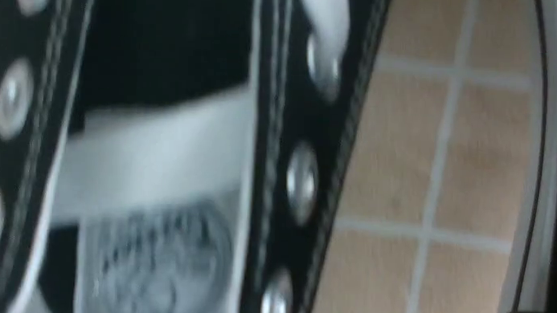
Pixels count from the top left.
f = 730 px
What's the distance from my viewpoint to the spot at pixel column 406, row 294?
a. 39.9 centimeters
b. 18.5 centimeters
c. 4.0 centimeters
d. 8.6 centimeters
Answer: b.
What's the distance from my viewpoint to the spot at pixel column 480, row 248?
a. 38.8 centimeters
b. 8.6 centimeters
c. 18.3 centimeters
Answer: c.
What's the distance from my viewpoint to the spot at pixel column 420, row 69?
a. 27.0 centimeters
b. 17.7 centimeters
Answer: b.
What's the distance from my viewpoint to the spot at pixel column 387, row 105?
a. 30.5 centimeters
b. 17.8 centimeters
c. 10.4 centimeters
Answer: b.
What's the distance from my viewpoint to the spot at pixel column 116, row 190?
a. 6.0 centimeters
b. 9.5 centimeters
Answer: b.
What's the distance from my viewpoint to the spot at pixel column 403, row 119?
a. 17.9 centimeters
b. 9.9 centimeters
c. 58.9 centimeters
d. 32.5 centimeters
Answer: a.
